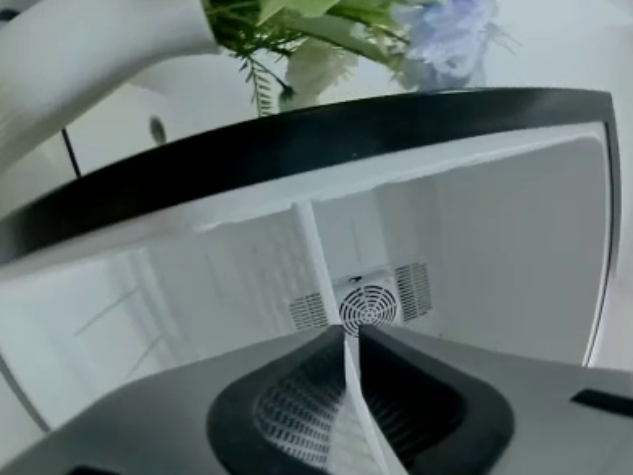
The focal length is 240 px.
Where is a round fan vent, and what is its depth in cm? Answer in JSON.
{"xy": [368, 304], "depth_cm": 30.8}
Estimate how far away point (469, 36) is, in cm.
6.4
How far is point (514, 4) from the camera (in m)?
0.394
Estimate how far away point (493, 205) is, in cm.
21.4
